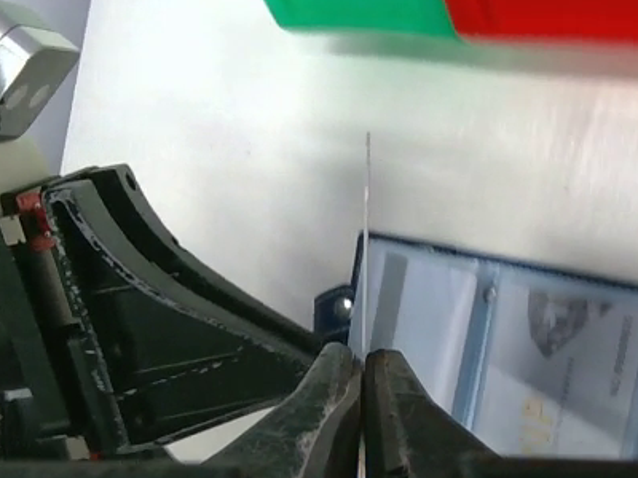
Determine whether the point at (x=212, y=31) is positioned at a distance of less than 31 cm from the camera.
No

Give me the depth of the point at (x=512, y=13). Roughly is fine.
20 cm

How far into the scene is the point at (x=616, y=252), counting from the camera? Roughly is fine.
20 cm

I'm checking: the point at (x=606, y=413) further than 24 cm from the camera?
No

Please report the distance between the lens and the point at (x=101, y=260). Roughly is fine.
22 cm

